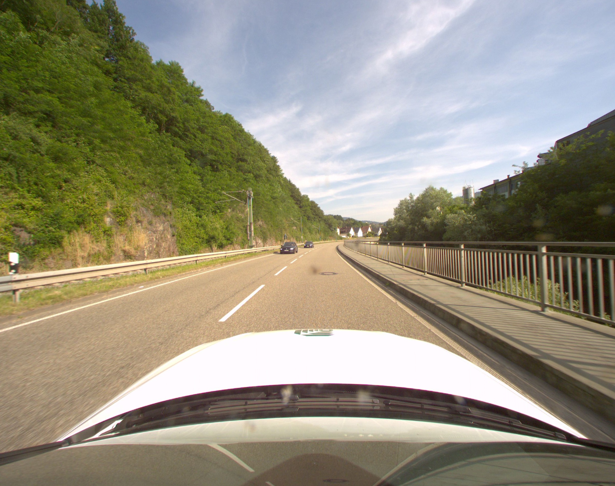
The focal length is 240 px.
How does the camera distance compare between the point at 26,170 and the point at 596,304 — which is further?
the point at 26,170

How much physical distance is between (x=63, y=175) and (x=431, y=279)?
876 inches

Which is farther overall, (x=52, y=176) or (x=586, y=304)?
(x=52, y=176)

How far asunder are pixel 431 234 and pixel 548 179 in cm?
1866

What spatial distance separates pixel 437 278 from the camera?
7.82 m

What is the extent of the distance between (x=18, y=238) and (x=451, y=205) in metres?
58.2

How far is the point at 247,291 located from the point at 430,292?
512 cm

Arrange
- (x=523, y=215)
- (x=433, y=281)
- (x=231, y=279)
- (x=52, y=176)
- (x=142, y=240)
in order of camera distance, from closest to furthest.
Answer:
(x=433, y=281) < (x=231, y=279) < (x=52, y=176) < (x=142, y=240) < (x=523, y=215)

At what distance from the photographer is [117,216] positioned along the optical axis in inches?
735

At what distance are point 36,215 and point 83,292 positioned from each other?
39.9ft

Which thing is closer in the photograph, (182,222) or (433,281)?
(433,281)

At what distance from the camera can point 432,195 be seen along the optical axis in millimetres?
49033

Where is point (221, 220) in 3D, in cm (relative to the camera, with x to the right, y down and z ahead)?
(-1391, -360, 3858)

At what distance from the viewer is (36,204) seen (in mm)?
13564

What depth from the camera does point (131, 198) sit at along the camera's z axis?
68.1ft

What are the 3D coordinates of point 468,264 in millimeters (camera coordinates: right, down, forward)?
(4139, 553, 6043)

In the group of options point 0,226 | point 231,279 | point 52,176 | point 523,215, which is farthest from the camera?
point 523,215

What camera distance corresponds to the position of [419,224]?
5334cm

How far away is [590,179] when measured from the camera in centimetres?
2774

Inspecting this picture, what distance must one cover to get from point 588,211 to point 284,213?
64.5 meters

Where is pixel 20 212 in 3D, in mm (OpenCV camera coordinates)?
(-15594, -1646, 13060)

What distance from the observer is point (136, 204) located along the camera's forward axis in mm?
21057

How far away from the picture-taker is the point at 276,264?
15.5m
